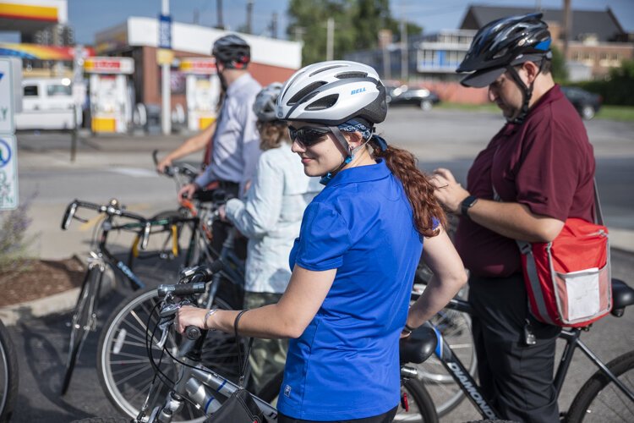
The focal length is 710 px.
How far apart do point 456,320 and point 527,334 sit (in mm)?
1482

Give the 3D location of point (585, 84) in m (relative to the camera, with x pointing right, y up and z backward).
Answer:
(20.89, 9.90, -54.97)

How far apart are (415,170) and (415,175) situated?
1.1 inches

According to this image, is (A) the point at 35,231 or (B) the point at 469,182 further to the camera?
(A) the point at 35,231

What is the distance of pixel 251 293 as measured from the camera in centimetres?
370

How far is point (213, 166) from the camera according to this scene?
535cm

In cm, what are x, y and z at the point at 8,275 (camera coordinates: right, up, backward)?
(-267, -55, -610)

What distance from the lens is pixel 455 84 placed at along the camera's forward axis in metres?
66.4

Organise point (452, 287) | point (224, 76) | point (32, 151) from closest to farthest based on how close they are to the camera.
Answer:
point (452, 287) → point (224, 76) → point (32, 151)

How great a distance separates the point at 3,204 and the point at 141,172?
10191 mm

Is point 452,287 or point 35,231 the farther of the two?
point 35,231

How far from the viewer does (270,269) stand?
3.68 m

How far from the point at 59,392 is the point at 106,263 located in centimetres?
84

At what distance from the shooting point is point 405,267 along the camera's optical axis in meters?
2.11

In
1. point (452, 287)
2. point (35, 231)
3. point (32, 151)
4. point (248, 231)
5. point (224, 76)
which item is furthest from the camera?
point (32, 151)

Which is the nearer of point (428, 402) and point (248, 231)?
point (428, 402)

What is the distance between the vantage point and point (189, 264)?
5.02 meters

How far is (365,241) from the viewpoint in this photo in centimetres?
197

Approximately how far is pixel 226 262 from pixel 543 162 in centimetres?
209

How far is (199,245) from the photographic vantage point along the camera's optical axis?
15.6 feet

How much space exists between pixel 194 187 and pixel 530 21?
9.61 feet

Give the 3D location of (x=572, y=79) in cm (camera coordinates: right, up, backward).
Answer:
(2871, 1485, -7931)

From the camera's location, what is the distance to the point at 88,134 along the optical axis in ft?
81.7
